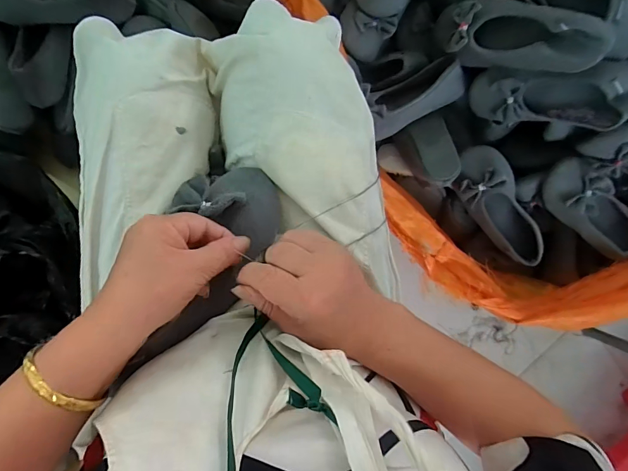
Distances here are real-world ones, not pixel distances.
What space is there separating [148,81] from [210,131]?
0.080m

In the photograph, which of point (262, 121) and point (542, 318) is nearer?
point (262, 121)

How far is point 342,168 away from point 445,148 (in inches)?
13.62

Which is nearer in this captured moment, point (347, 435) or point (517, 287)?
point (347, 435)

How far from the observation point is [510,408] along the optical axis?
1.053 feet

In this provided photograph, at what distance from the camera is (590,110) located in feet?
1.942

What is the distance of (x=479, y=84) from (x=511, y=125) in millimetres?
117

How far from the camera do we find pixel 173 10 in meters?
0.607

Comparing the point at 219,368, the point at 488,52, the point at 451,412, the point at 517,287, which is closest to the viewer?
the point at 219,368

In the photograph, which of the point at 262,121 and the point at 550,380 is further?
the point at 550,380

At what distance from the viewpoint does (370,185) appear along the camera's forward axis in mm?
402

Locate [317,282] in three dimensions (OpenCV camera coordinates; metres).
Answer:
(0.002, 0.034, 0.274)

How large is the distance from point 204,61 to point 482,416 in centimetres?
45.1

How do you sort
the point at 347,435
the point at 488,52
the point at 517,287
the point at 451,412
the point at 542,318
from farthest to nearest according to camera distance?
1. the point at 517,287
2. the point at 542,318
3. the point at 488,52
4. the point at 451,412
5. the point at 347,435

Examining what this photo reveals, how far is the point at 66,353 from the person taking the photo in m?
0.232

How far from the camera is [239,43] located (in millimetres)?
344

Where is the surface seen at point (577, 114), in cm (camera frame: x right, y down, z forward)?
(42.5, -19.7, 60.0)

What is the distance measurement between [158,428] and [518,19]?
2.175 ft

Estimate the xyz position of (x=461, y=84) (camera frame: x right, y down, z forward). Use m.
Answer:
(0.257, -0.265, 0.643)

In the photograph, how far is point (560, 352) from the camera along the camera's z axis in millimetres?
1001

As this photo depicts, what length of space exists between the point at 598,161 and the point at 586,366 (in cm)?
64.2

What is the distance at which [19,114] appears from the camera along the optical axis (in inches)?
23.70

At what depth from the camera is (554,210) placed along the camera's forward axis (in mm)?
672
